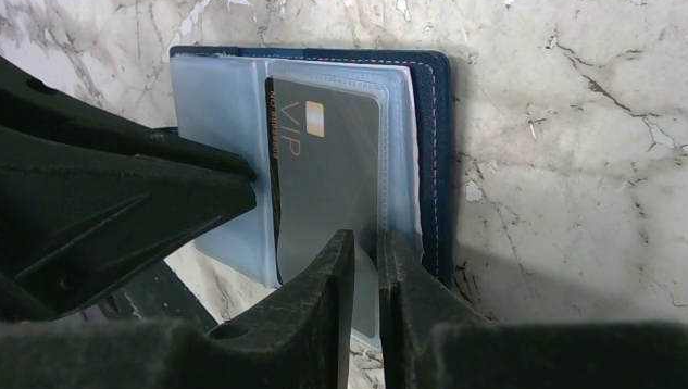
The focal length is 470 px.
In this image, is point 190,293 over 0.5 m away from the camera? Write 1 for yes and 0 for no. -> 0
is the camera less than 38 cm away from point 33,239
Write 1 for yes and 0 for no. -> 1
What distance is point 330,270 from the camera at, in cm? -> 10.7
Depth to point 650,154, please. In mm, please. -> 96
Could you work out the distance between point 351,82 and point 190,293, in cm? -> 20.3
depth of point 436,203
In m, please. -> 0.135
